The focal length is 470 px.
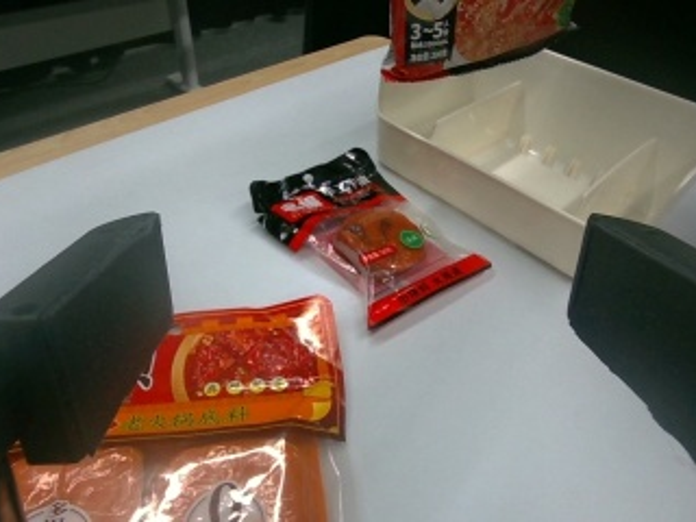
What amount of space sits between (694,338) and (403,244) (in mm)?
253

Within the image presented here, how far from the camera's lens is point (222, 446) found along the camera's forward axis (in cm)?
21.7

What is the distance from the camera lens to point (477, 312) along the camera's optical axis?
308 millimetres

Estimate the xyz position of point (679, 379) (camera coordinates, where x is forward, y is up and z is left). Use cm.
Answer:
(7.1, -1.8, -5.0)

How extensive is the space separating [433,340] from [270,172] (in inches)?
8.13

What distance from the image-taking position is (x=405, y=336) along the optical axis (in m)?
0.290

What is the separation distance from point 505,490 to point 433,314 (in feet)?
0.363

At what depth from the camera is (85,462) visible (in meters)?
0.207

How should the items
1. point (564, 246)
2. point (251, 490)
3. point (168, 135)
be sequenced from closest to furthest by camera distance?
point (251, 490) → point (564, 246) → point (168, 135)

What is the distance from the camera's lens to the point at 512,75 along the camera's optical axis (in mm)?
429

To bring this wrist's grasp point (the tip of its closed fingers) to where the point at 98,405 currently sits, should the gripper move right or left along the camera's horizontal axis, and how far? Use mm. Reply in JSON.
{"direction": "left", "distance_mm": 40}

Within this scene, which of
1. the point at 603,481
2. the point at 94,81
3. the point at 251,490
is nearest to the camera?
the point at 251,490

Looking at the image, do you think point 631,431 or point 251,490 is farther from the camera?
point 631,431

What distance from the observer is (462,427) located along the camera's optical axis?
24.9 cm

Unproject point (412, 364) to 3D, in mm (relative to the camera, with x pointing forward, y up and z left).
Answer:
(275, -60, -37)

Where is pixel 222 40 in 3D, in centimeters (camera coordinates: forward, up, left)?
(231.2, 108.9, 61.8)

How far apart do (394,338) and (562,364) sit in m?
0.101

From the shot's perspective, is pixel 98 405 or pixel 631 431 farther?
pixel 631 431

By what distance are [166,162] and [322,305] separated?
0.219m

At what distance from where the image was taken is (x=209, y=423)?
0.228 meters

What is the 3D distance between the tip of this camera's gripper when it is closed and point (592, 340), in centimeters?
5.1

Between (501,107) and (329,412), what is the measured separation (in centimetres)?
31.6

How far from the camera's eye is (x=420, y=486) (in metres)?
0.226

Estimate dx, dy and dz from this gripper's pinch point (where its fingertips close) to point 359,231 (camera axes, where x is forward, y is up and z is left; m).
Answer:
(0.219, 0.016, -0.005)

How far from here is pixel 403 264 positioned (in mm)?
313

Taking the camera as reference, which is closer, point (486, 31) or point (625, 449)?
point (625, 449)

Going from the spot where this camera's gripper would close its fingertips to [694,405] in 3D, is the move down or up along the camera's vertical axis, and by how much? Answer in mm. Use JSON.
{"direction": "down", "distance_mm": 26}
